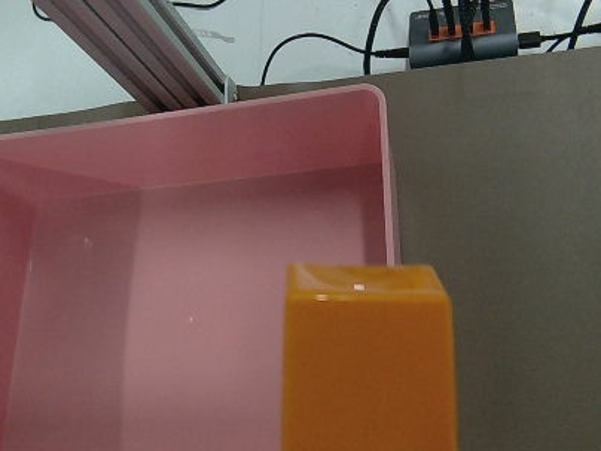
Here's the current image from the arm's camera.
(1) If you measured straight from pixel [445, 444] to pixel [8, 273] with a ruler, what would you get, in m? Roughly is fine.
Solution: roughly 0.50m
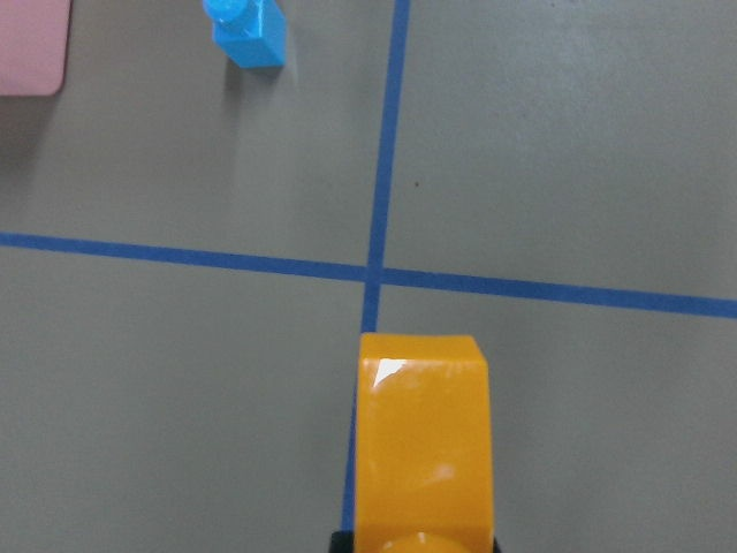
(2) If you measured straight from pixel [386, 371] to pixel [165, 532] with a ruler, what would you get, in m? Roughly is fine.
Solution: roughly 0.33m
